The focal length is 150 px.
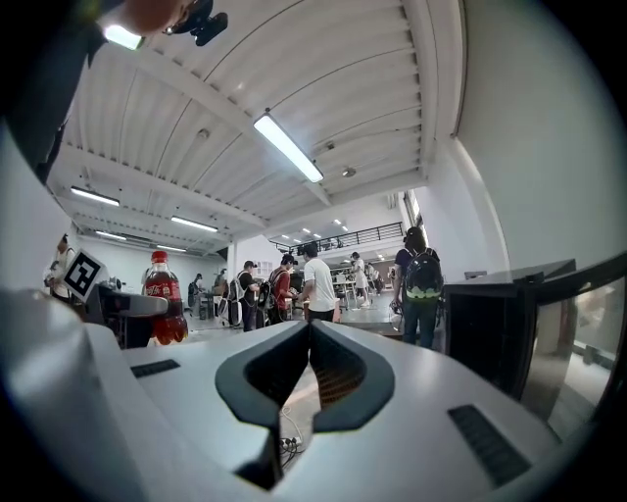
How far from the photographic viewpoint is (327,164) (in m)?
2.110

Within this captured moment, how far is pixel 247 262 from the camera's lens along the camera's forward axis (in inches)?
105.59

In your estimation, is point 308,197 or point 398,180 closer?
point 398,180

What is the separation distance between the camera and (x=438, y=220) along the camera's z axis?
2.128m

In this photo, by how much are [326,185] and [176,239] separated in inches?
209.05

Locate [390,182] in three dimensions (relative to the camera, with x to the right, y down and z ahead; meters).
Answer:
(1.408, -1.232, 2.430)

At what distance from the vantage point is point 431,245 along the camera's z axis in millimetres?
2845

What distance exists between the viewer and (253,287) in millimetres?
2457

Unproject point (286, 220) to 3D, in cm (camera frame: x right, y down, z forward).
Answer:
(-67.4, -72.4, 356.7)

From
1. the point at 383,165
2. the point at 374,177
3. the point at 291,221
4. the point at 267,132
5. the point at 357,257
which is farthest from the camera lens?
the point at 357,257

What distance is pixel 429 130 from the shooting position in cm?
123.7

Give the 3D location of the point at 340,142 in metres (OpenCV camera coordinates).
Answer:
(0.352, -1.426, 1.716)

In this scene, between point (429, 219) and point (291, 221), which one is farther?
point (291, 221)

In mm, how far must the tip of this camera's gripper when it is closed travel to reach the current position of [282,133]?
1674

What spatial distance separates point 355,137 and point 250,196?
216.4 centimetres

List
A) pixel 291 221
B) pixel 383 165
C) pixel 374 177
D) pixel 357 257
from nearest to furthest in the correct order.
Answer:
pixel 383 165 → pixel 374 177 → pixel 291 221 → pixel 357 257

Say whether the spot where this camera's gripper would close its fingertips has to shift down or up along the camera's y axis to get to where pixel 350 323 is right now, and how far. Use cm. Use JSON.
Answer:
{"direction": "down", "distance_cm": 134.9}

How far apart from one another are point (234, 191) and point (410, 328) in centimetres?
342.3

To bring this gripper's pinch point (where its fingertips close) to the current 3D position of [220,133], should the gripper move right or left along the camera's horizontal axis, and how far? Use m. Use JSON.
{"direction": "left", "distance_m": 1.110}

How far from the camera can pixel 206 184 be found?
215.8 centimetres

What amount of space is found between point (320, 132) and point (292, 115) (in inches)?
16.41

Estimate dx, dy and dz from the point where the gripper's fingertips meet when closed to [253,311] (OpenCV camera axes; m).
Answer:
(-1.092, 1.063, 2.357)

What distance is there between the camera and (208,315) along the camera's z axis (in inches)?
163.67

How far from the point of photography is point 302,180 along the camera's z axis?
2.178m

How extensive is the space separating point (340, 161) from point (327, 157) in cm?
22.1

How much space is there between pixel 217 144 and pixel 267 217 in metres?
2.293
